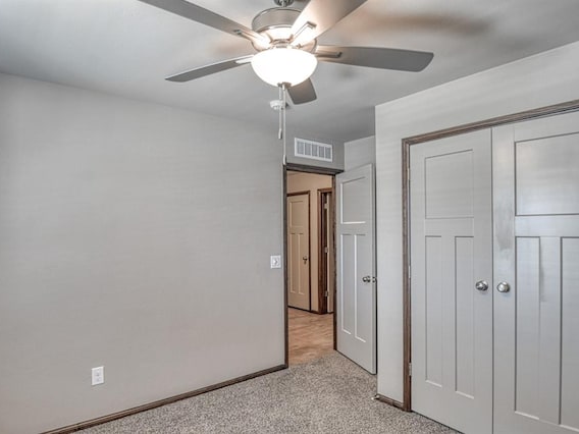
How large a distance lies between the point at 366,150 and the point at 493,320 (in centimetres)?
217

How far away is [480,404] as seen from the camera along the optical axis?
238 cm

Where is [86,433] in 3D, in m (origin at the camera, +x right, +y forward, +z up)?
(-1.34, 2.43, -1.43)

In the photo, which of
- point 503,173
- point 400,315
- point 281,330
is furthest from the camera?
point 281,330

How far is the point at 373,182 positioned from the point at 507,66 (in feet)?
4.59

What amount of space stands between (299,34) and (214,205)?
6.57 feet

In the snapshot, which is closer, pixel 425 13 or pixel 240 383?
pixel 425 13

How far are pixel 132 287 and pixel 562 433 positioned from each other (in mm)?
2821

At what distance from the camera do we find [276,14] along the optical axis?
1.39m

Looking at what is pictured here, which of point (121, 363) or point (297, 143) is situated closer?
point (121, 363)

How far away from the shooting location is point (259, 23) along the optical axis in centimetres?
143

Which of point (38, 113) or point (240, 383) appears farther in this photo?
point (240, 383)

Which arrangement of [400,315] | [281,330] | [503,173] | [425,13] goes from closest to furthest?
[425,13] → [503,173] → [400,315] → [281,330]

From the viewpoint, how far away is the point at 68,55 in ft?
6.69

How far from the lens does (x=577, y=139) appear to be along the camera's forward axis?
201cm

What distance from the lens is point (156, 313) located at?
9.26 ft

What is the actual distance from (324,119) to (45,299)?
2.53 metres

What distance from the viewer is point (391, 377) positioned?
2876 mm

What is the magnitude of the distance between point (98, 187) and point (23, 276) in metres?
0.72

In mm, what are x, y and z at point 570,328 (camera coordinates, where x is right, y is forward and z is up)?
(1529, 2033, -608)

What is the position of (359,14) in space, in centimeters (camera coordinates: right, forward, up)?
(31, 167, 91)

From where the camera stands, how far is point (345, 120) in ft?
11.0

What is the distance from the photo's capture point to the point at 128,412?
2.68 m
